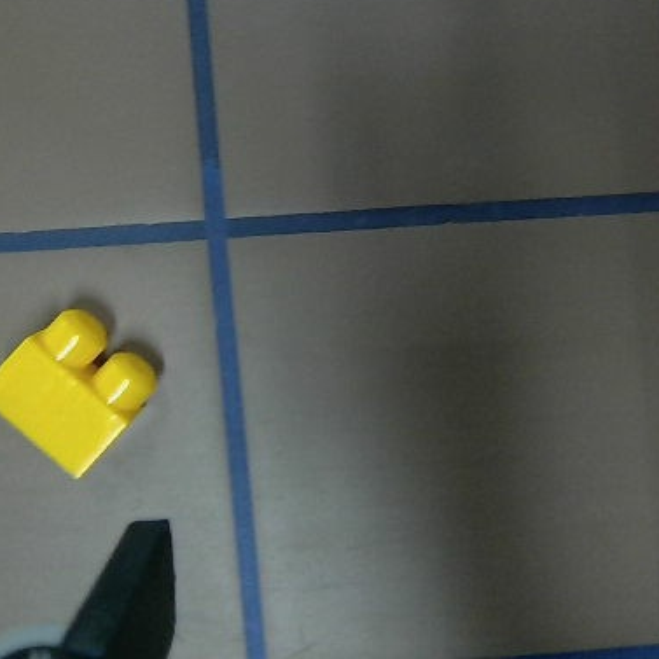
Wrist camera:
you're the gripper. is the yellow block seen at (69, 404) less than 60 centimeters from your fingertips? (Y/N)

Y.

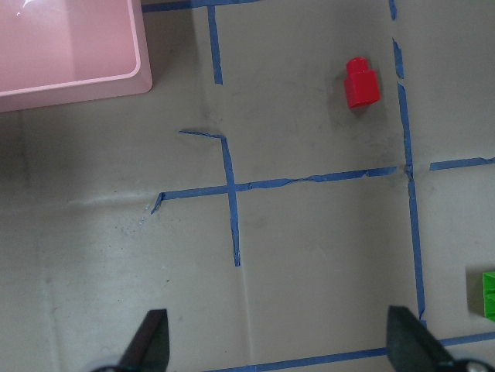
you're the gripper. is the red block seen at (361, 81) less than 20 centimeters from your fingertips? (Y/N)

N.

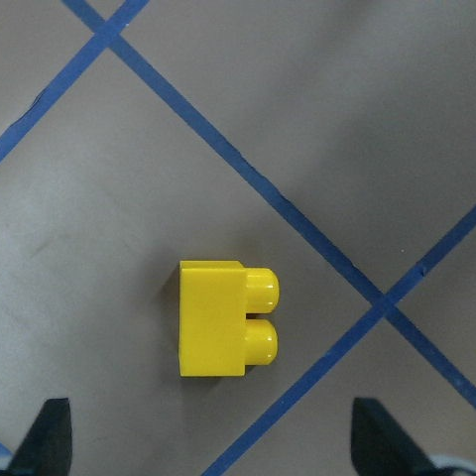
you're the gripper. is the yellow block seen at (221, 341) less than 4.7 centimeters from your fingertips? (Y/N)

N.

